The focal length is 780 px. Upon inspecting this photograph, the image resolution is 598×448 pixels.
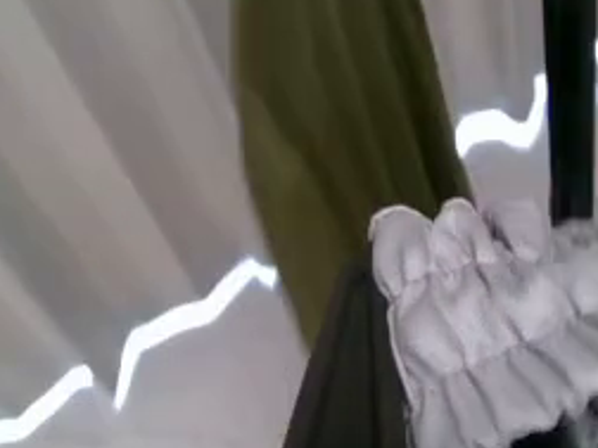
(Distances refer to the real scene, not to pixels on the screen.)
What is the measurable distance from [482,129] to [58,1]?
928mm

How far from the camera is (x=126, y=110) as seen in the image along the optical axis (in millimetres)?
1268

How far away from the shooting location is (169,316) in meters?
1.511

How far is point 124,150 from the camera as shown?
1.299m

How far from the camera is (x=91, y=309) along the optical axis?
55.47 inches

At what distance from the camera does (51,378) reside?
4.743 ft

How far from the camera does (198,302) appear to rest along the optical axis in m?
1.524

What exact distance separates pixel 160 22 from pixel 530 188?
771 millimetres

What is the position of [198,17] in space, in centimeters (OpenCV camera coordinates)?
(-15.4, -31.9, 123.9)

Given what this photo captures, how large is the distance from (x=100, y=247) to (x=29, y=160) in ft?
0.691

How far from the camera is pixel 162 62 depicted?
125.7 centimetres

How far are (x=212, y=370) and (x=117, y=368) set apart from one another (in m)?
0.193

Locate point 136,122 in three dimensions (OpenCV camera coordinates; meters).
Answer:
(-0.262, -0.164, 1.288)

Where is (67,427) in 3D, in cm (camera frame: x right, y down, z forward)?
(-42.4, 37.8, 141.2)

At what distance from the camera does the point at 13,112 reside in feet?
3.885

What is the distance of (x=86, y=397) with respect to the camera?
57.11 inches

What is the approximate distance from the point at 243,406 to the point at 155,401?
17.4 centimetres
